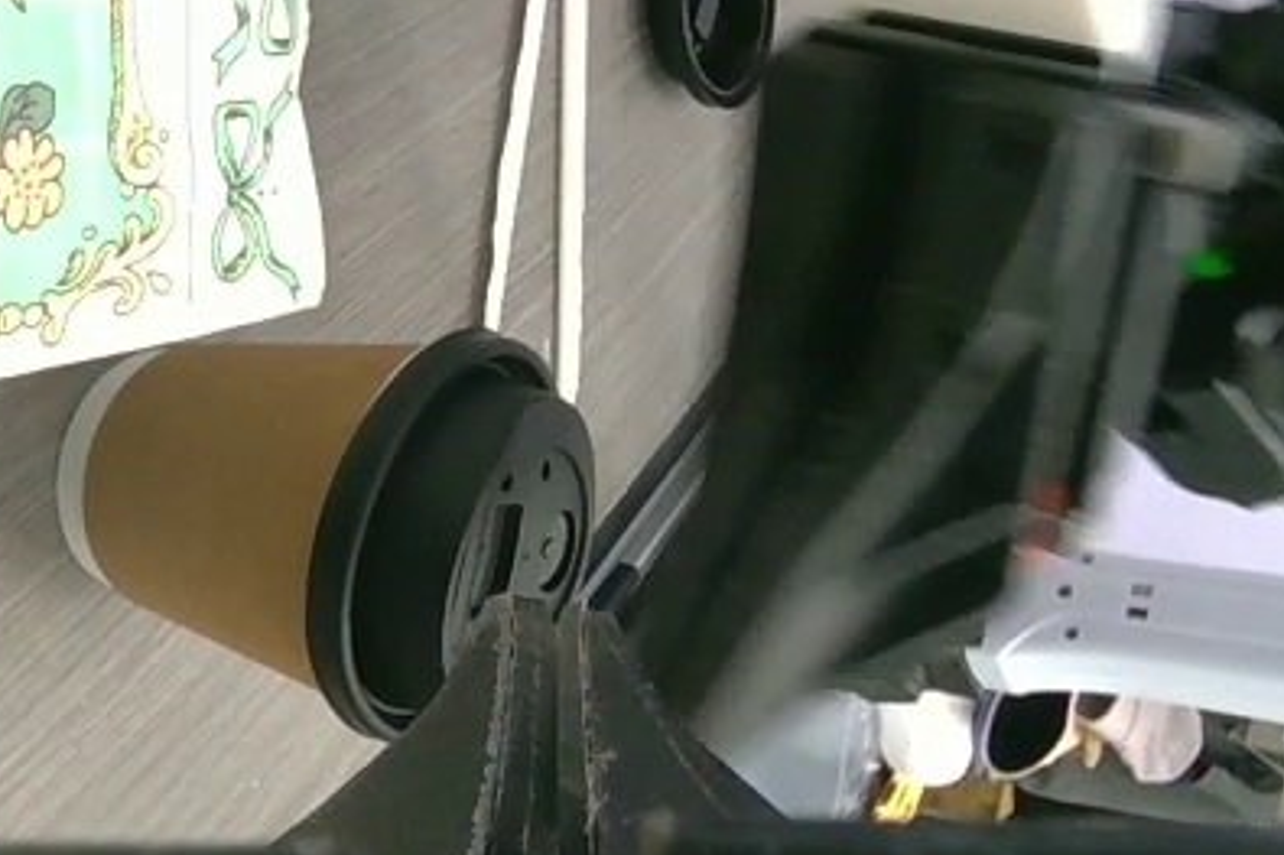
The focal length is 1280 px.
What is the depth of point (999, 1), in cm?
21.0
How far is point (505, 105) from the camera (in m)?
0.430
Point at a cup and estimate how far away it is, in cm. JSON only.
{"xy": [320, 505], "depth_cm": 24.7}
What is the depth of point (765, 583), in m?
0.208
